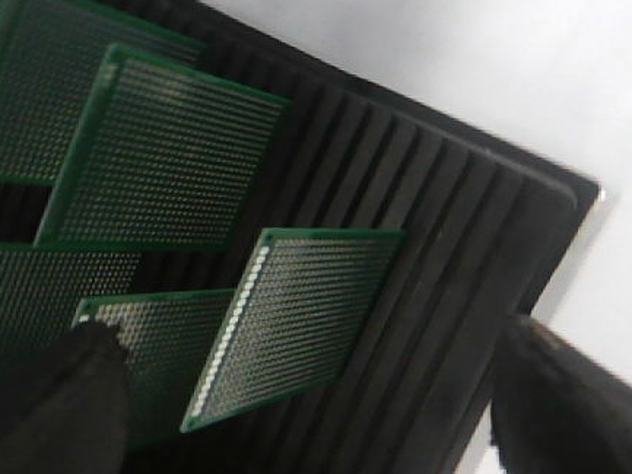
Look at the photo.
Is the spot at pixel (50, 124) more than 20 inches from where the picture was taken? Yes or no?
No
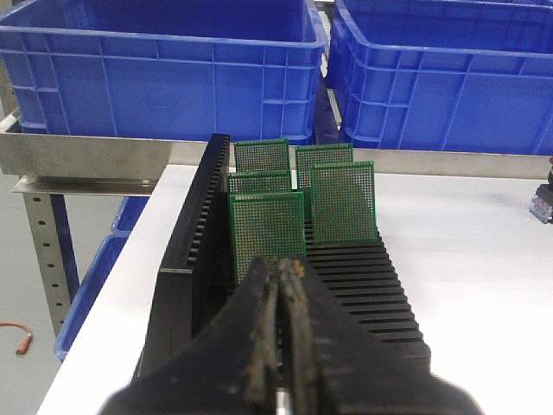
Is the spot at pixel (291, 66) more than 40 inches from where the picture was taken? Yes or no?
No
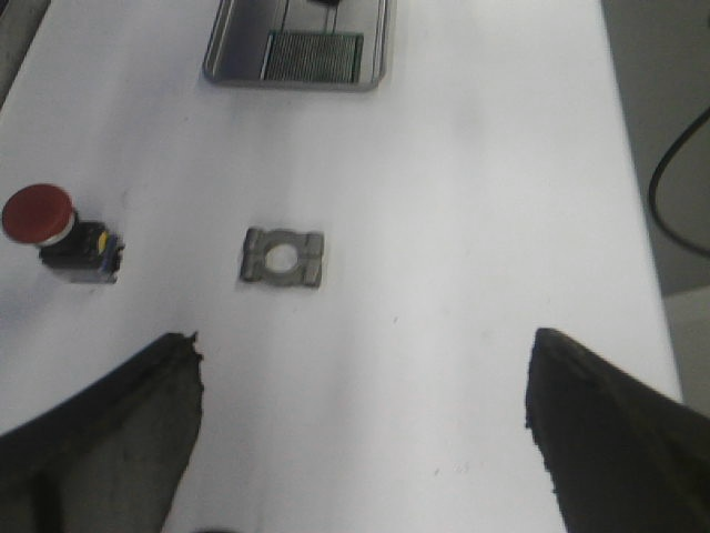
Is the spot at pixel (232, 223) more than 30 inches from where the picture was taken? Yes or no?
No
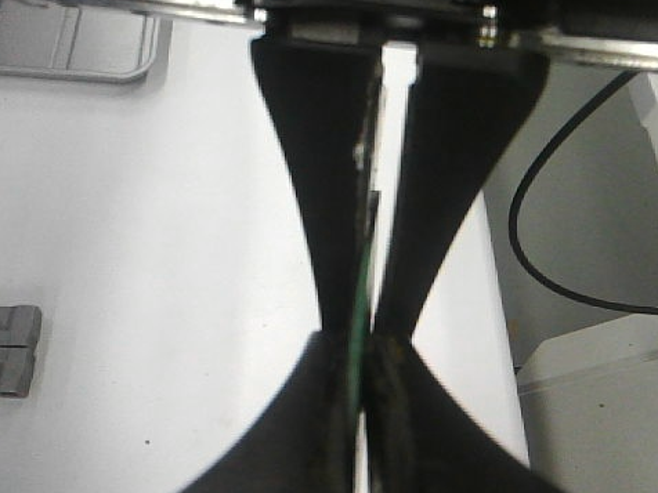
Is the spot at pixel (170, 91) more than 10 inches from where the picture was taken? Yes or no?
Yes
